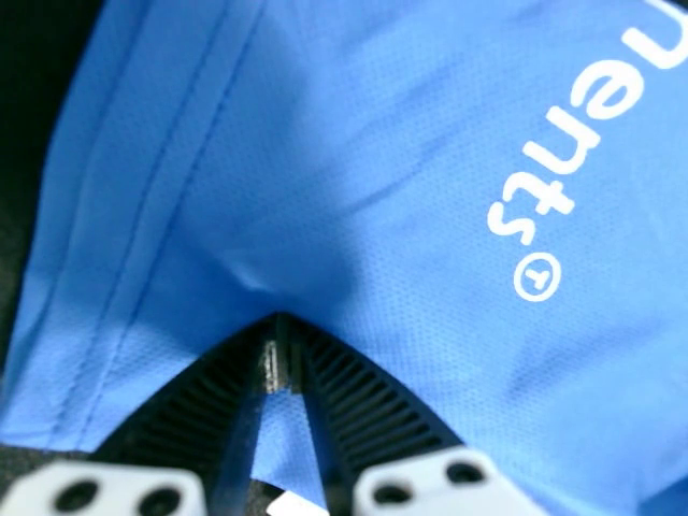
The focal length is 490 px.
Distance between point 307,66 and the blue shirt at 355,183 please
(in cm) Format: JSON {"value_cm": 3.2}
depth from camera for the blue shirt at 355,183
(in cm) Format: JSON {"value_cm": 13.3}
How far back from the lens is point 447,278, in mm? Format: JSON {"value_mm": 137}
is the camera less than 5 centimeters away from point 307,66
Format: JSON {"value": false}
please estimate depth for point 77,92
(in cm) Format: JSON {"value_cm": 12.0}
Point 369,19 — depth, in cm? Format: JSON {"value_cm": 12.0}
